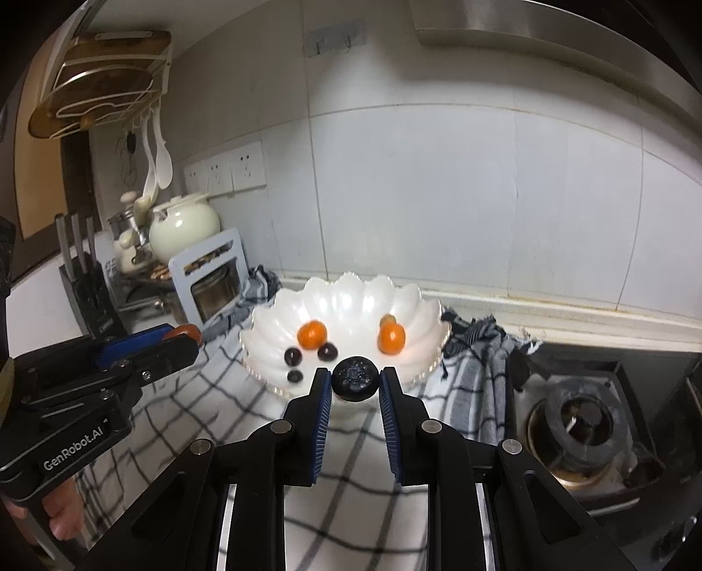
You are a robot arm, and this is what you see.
(1) Which lies at the greater depth: the dark wrinkled round fruit located at (353,377) or the bowl located at (420,303)?
Solution: the bowl
(2) Tell me how far into the scene point (280,302) sits, measured from the camera.
Solution: 43.3 centimeters
(3) depth from camera for point (357,113)
Solution: 35.3 centimeters
